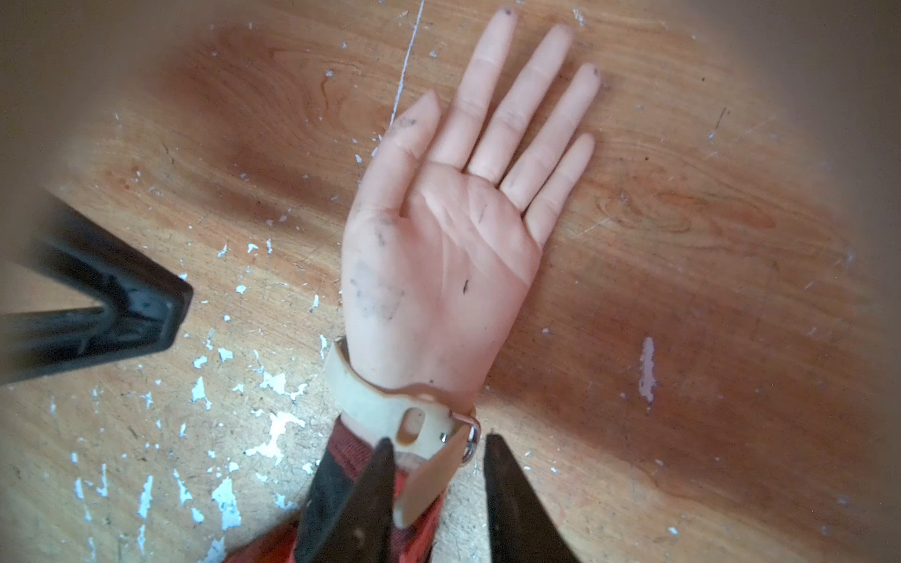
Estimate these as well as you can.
How big is the gap between the gripper tips and the watch near (370, 400), in mm?
39

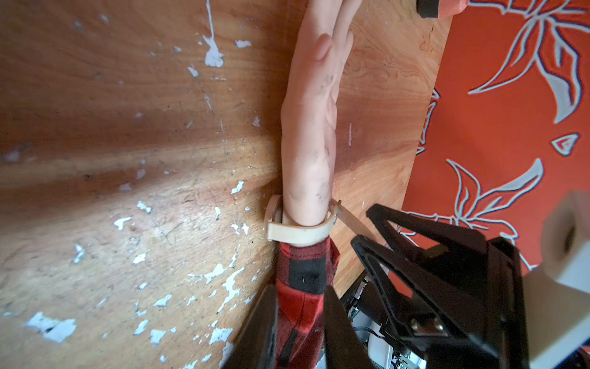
How big is the gap between the gripper tips and the red plaid sleeve near (303, 271), in mm?
82

